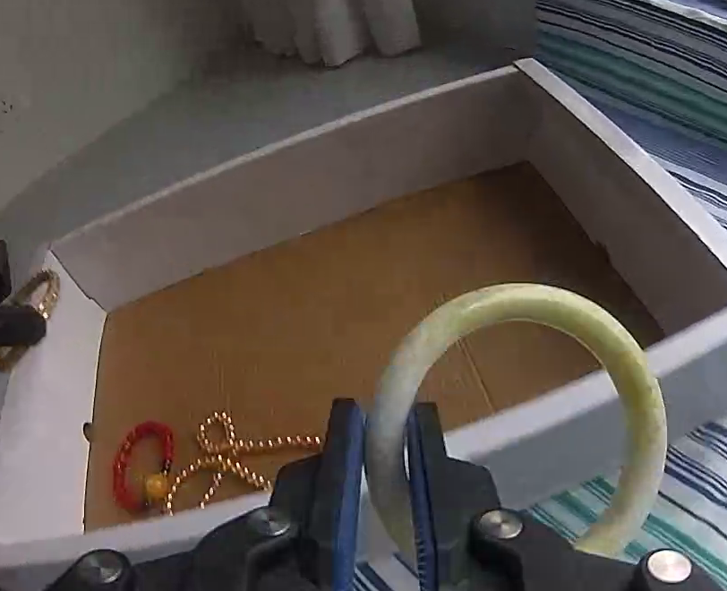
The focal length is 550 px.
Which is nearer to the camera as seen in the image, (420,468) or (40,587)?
(420,468)

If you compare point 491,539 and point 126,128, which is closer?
point 491,539

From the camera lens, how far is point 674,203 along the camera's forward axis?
0.274 m

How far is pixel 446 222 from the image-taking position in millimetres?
463

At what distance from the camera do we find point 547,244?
41.5cm

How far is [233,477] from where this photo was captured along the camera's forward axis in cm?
35.4

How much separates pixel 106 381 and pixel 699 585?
48.4 centimetres

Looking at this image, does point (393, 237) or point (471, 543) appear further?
point (393, 237)

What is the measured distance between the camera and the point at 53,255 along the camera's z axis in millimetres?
447

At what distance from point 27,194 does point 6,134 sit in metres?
0.113

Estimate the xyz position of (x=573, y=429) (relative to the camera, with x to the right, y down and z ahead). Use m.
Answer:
(0.092, 0.060, 0.226)

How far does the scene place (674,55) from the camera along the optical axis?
1.405 feet

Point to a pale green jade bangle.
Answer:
(632, 375)

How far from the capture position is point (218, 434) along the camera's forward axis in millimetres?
381

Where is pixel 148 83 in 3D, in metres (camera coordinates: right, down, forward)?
(-0.384, -0.369, 0.870)

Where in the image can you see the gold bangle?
(35,296)

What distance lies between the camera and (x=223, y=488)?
350 mm

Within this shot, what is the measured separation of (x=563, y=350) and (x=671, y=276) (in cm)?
8.8

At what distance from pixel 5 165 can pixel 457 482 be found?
972 millimetres
